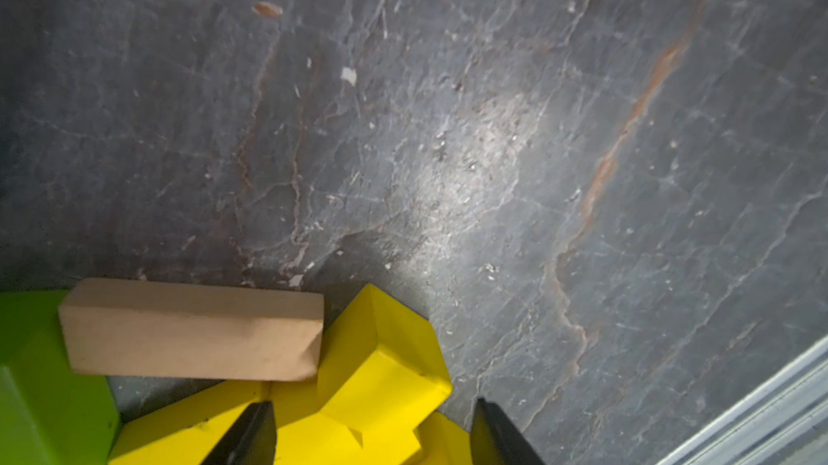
### If a cloth is pulled across the picture starting from the left edge, which gets covered first: the green block @ (3, 404) or the tan bar @ (191, 329)?
the green block

### If this photo were rotated a quarter turn clockwise, would the green block @ (3, 404) end up below or above the tan bar @ (191, 329)?
above

### Trimming the image from the top edge downward, which of the tan bar @ (191, 329) or the green block @ (3, 404) stays visible longer?
the green block

